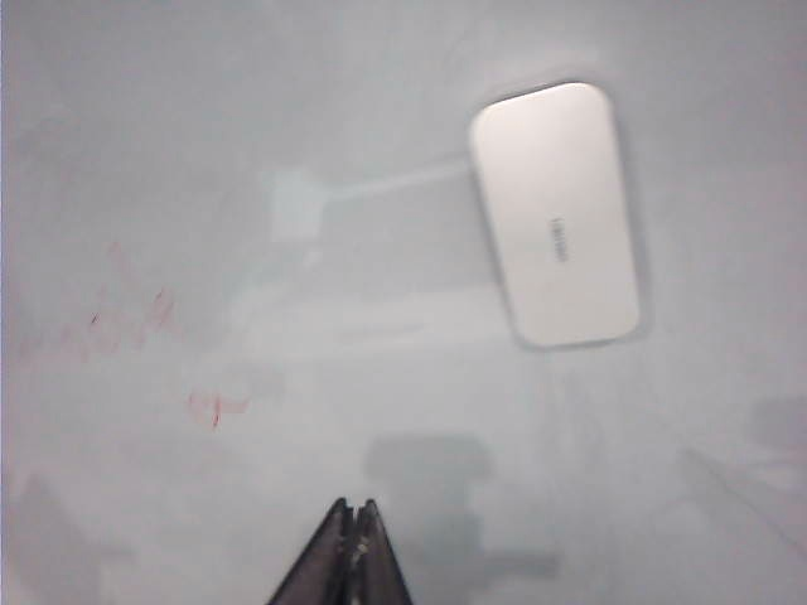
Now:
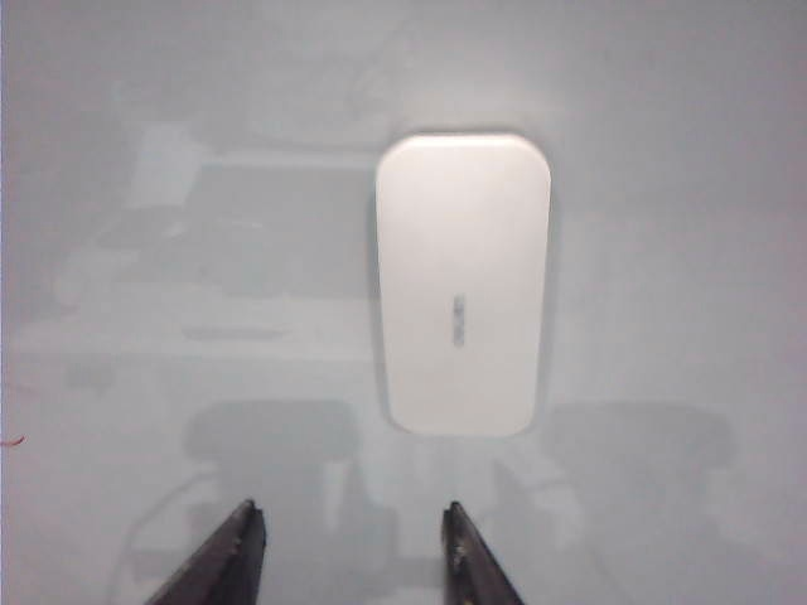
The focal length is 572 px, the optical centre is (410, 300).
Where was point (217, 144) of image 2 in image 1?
[354, 145]
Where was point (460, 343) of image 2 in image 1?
[564, 258]
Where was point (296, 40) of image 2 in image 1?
[399, 54]
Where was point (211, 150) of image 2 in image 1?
[350, 151]
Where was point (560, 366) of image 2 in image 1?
[659, 268]
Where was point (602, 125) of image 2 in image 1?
[648, 55]
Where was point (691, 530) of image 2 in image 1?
out of view
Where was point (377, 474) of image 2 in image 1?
[518, 392]
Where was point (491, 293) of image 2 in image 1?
[581, 210]
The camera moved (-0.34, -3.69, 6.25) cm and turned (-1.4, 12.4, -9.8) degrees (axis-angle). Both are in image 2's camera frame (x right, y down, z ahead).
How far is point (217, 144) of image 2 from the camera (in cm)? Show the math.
Match in image 1: (354, 145)
Lens distortion: small
Without the rotation = (354, 145) rotated by (1.4, -12.4, 9.8) degrees = (254, 105)
Parallax in y = 105 - 144 = -39 px
Pixels from centre = 105 - 300 = -195 px
Depth = (focal length × move down - pixels from centre × move ahead) / parallax = (572 × (-3.69) - (-195) × 6.25) / (-39) = (-2110.68 - (-1218.75)) / (-39) = -891.93 / (-39) = 22.9 cm
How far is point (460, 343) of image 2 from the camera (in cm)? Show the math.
Match in image 1: (564, 258)
Lens distortion: small
Without the rotation = (564, 258) rotated by (1.4, -12.4, 9.8) degrees = (443, 261)
Parallax in y = 261 - 343 = -82 px
Pixels from centre = 261 - 300 = -39 px
Depth = (focal length × move down - pixels from centre × move ahead) / parallax = (572 × (-3.69) - (-39) × 6.25) / (-82) = (-2110.68 - (-243.75)) / (-82) = -1866.93 / (-82) = 22.8 cm
